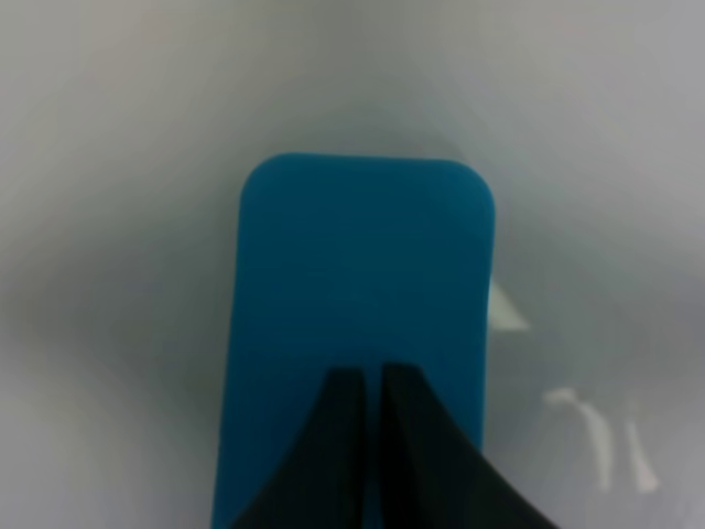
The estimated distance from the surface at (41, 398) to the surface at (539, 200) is 125 mm.
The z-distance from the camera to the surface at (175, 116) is 167 mm.
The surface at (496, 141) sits 160 mm from the camera.
